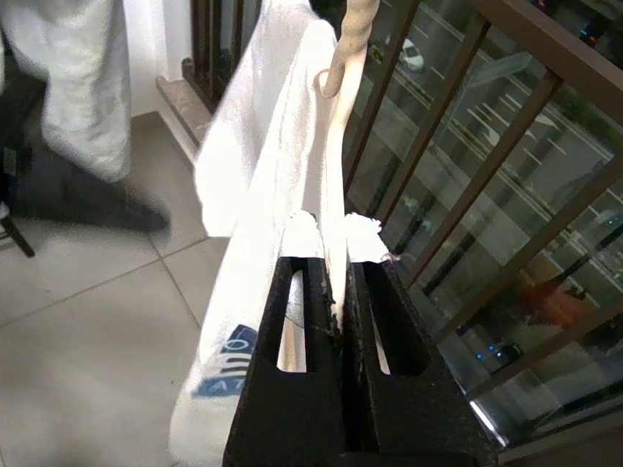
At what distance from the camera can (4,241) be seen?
1437mm

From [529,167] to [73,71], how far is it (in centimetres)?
80.2

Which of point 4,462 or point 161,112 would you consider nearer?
point 4,462

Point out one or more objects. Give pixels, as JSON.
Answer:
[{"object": "brown balustrade", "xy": [556, 77]}, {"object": "hanger", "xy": [340, 120]}]

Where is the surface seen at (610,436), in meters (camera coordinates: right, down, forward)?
(0.444, 0.302, 0.709)

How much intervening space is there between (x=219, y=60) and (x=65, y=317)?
2.927 feet

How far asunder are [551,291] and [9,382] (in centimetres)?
131.1

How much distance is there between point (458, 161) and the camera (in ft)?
2.64

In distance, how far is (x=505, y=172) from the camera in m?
0.73

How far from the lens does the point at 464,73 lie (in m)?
0.71

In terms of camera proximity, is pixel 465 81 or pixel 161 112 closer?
pixel 465 81

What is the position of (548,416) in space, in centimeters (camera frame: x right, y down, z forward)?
(42.1, 32.7, 84.7)

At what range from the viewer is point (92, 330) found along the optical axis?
132.3 centimetres

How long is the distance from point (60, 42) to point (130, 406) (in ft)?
2.96

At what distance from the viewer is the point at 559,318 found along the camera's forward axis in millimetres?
743

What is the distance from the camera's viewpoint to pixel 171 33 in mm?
1474

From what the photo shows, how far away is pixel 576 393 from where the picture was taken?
77.5 centimetres
